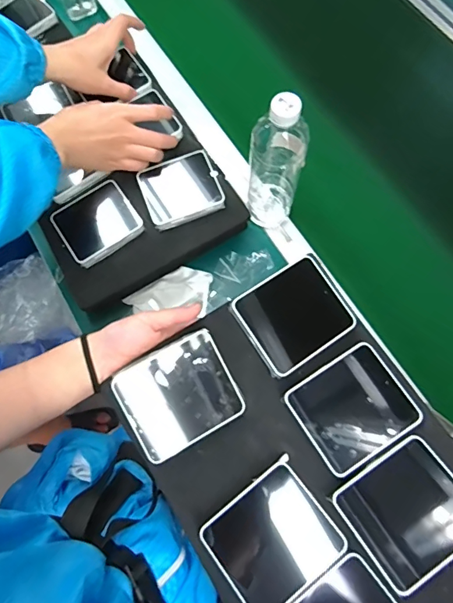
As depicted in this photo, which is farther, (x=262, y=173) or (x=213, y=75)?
(x=213, y=75)

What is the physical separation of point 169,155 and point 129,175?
0.06m

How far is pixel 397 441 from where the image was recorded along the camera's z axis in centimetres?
41.5

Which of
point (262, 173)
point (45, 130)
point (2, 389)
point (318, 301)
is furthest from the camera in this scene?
point (318, 301)

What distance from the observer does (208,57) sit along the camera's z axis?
1223 mm

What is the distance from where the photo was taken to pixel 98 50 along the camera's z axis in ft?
1.84

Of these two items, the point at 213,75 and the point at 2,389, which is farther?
the point at 213,75

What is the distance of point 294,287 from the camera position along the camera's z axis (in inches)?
30.41

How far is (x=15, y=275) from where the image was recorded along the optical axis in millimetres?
832

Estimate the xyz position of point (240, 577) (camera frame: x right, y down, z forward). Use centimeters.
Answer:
(2.2, 46.3, 77.8)

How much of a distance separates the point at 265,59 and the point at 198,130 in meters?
0.64

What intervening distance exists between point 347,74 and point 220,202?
5.738ft

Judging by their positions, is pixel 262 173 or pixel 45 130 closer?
pixel 45 130

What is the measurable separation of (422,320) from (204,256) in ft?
2.19

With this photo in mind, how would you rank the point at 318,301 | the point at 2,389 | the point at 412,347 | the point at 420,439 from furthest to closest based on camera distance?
1. the point at 412,347
2. the point at 318,301
3. the point at 420,439
4. the point at 2,389

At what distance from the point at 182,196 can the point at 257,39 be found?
872 mm

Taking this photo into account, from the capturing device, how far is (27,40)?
1.645 ft

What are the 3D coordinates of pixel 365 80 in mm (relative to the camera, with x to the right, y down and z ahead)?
(605, -972, 1938)

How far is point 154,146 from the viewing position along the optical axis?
1.912 feet

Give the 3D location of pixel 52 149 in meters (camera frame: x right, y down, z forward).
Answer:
(-0.199, -0.174, 0.483)

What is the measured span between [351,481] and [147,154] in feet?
1.45

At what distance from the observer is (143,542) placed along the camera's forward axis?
1.338 feet

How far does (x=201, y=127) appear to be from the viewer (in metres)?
0.75
